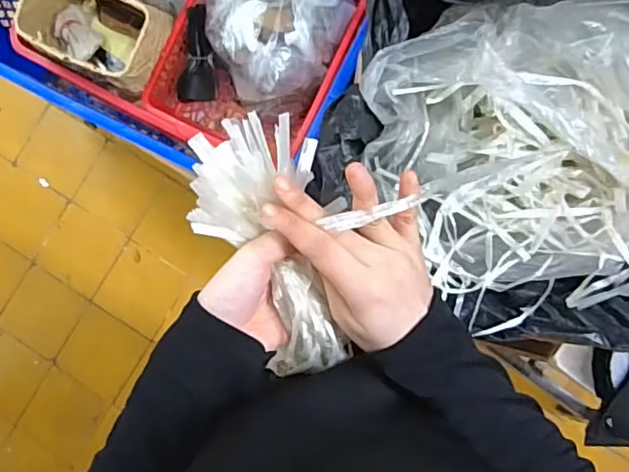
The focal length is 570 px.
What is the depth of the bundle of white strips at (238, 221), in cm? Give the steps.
Endpoints: (249, 112), (293, 375)
Real size: about 17.7 cm
Apparent size = sqrt((293 - 249)^2 + (375 - 112)^2) = 267 px
Distance = focal length * real size / apparent size = 570 * 17.7 / 267 = 37.8 cm
